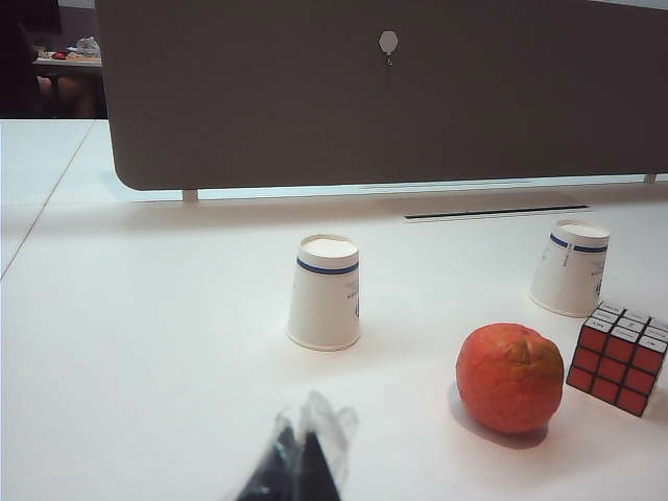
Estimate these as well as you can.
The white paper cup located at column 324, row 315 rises 8.8 centimetres from the table.
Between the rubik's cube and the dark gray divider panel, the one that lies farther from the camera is the dark gray divider panel.
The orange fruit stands 7.2 centimetres high.
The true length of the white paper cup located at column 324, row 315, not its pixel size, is 10.2 centimetres.
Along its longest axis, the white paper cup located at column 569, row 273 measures 10.3 centimetres.
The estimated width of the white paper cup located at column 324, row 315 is 5.6 centimetres.
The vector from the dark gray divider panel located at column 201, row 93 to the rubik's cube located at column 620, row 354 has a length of 60.7 centimetres.
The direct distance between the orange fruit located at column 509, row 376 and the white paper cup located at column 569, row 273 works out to 22.4 centimetres.
